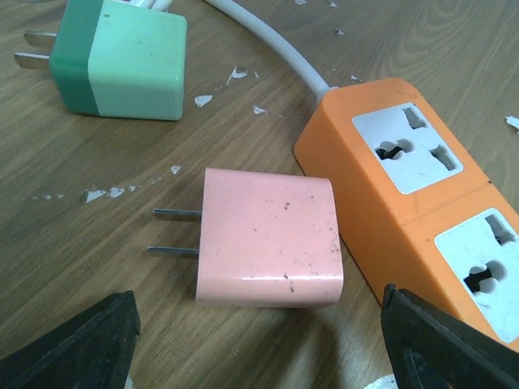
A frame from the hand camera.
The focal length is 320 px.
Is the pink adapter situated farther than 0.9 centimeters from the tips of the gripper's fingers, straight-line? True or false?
true
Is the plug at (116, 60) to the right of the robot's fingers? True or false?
false
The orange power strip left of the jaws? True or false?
false
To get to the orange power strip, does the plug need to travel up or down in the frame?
down
